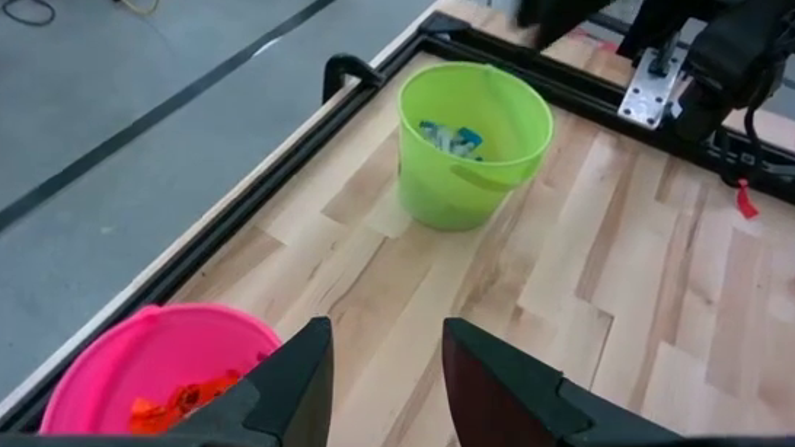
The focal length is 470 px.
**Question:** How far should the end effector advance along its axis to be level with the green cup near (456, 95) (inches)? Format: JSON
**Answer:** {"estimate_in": 16.9}

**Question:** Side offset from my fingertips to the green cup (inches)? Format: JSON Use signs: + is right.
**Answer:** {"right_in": 4.1}

